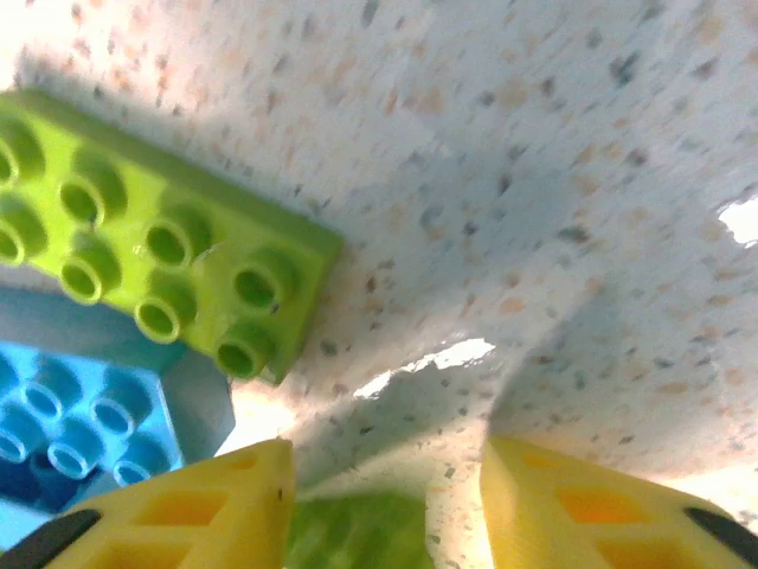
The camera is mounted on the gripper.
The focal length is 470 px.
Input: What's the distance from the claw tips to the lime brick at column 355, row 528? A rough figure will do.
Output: 3 centimeters
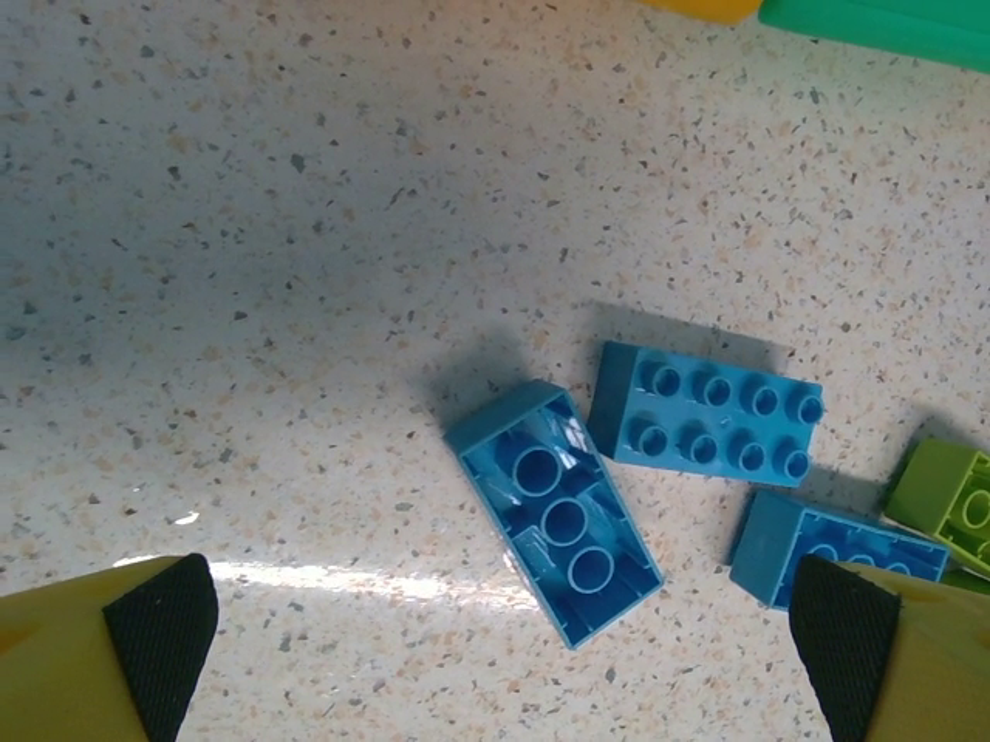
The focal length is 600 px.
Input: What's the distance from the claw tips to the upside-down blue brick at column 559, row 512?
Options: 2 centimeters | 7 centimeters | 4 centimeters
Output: 7 centimeters
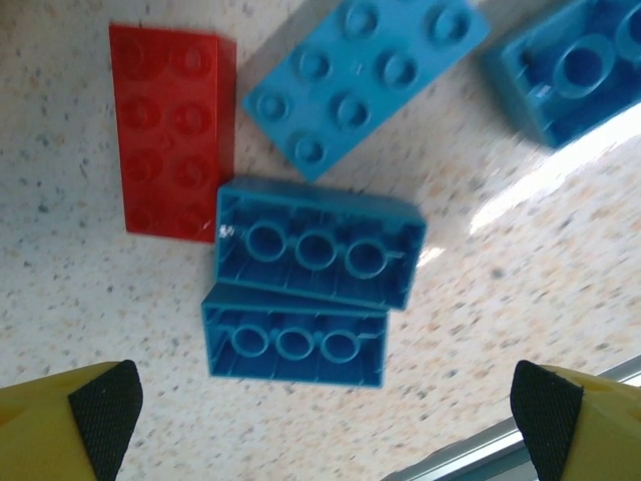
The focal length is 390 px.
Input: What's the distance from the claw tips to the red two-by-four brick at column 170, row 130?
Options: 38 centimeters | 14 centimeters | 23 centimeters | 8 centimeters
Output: 8 centimeters
